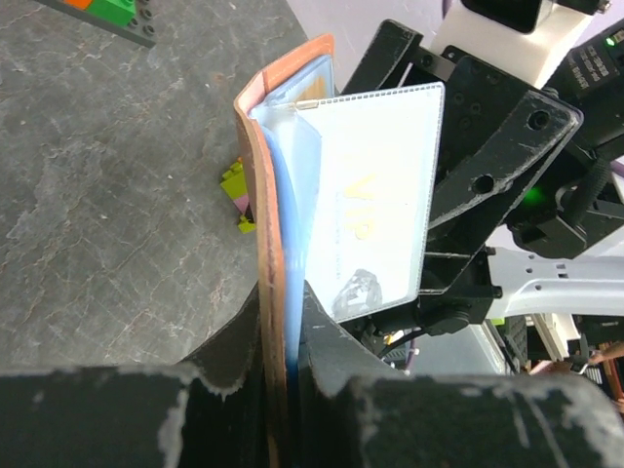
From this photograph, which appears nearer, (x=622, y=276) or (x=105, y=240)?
(x=105, y=240)

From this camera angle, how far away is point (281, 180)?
102 millimetres

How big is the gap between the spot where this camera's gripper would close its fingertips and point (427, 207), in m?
0.062

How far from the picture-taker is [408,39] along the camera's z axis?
20.6cm

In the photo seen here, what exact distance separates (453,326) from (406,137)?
1.125ft

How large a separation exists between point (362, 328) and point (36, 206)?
0.354 metres

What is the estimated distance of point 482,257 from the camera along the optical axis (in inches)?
17.33

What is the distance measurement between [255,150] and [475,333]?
79.8 cm

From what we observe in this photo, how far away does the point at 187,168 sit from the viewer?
35.7cm

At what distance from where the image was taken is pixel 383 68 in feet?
0.684

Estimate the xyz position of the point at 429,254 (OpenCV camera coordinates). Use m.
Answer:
(0.056, 0.010, 0.204)

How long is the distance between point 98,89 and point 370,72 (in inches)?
8.36

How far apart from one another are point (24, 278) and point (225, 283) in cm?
15.4

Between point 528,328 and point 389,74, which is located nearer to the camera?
point 389,74

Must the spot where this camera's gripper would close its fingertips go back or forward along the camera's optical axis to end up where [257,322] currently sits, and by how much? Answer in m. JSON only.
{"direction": "back", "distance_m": 0.049}

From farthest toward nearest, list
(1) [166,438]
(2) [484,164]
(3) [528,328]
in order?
(3) [528,328] > (2) [484,164] > (1) [166,438]

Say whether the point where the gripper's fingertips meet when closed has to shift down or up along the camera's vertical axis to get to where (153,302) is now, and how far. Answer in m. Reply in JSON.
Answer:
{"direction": "down", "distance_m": 0.030}

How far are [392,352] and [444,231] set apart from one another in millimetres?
378

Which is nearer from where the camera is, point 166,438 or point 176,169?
point 166,438

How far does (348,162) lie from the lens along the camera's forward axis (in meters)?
0.141

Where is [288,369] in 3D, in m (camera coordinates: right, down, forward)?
(-0.004, 0.024, 0.074)

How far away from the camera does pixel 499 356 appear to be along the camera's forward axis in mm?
906

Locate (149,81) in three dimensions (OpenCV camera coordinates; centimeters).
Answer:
(-13.8, -12.9, 34.9)

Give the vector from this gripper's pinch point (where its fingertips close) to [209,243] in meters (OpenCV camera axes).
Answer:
(-0.077, -0.011, 0.202)

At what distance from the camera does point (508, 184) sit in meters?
0.188

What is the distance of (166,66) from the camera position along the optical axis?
1.212 ft

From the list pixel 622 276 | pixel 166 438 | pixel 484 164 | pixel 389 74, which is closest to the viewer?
pixel 166 438
